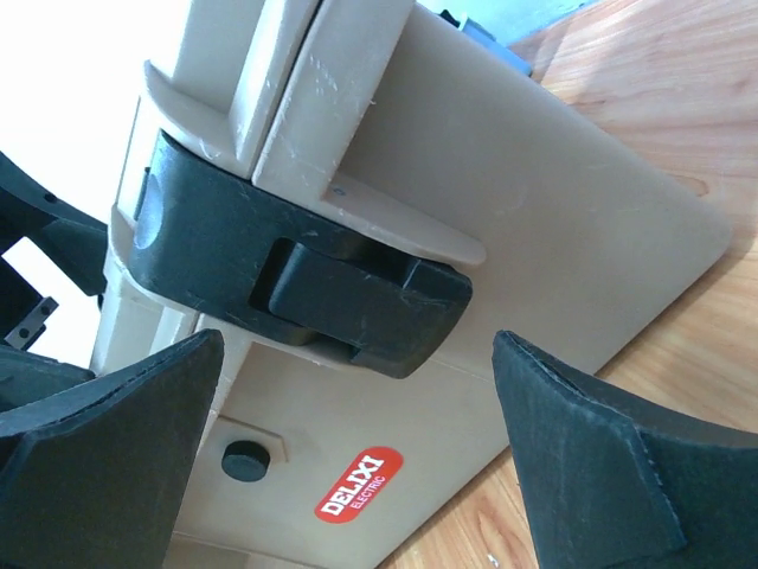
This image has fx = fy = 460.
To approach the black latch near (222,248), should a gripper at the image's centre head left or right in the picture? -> left
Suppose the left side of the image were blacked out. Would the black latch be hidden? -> yes
